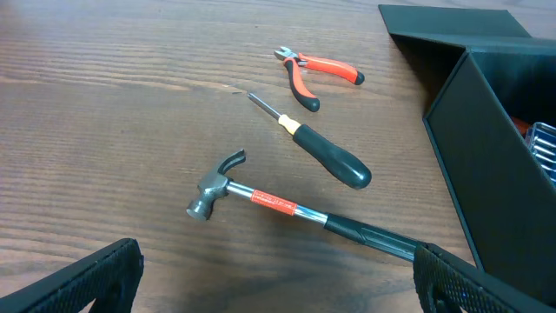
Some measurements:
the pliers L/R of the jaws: Right
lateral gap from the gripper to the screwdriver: 4.9 centimeters right
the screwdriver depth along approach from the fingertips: 13.6 centimeters
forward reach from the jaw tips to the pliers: 26.7 centimeters
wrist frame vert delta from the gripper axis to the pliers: 3.0 centimeters up
